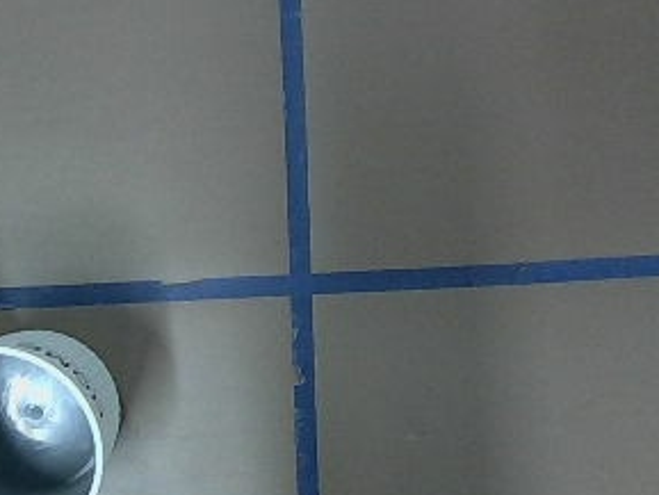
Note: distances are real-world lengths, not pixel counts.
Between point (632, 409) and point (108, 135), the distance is 0.273 meters.
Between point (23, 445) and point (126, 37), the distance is 0.194 meters.
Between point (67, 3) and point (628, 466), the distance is 0.335 meters.
